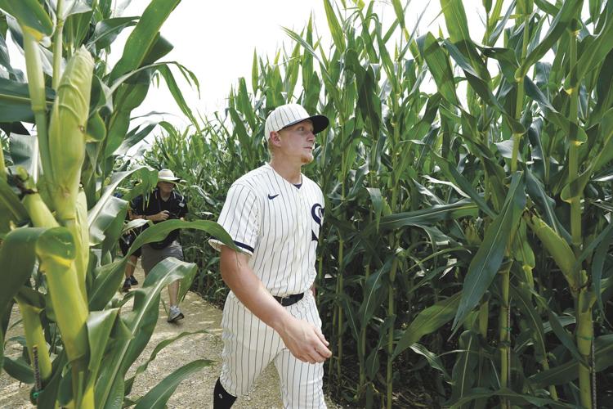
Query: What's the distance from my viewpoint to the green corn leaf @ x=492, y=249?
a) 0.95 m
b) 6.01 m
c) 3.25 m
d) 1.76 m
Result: d
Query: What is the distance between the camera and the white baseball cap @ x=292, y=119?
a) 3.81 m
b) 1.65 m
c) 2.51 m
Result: c
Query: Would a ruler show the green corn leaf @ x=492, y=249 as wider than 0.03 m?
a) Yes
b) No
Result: a
